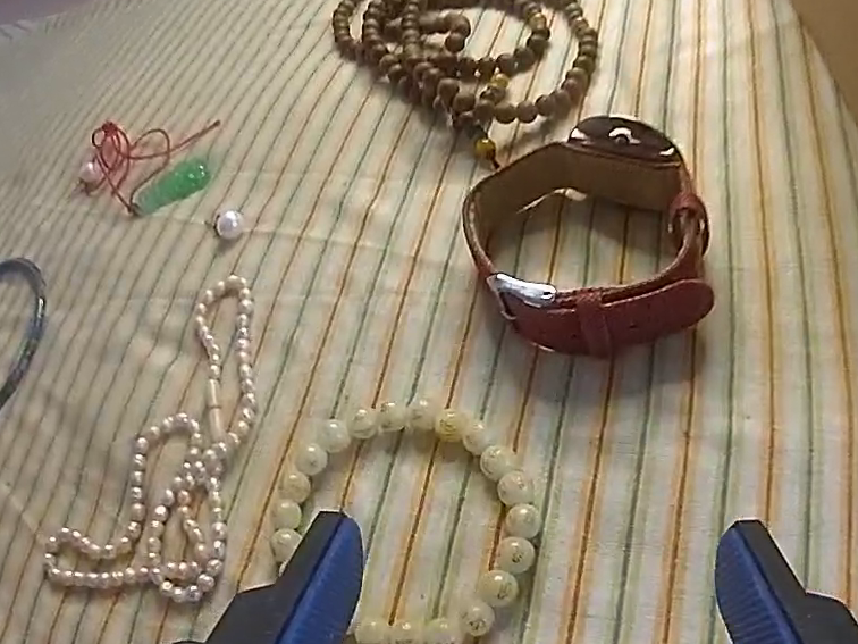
[request] If the red-strap watch were shoved to the right across the picture, would it head toward the middle or the edge?
[reply] the edge
[request] If each half of the frame held a separate inventory, which half's inventory, right or left, would contain the red-strap watch?
[reply] right
